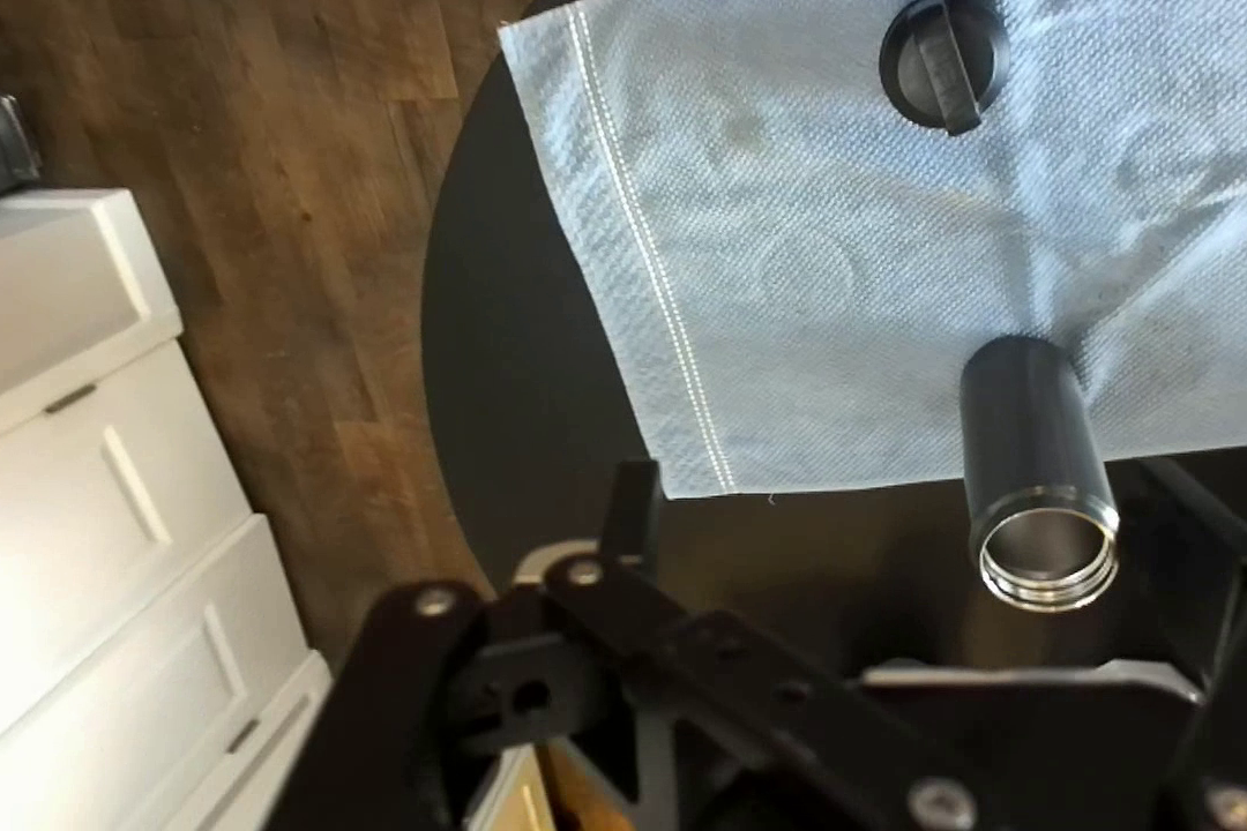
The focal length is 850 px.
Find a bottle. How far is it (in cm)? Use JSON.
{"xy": [1021, 420], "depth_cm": 53.7}
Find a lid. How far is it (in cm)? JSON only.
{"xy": [960, 69], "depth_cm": 47.1}
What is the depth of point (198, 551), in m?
1.855
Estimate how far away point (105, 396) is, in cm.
163.7
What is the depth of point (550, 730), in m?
0.117
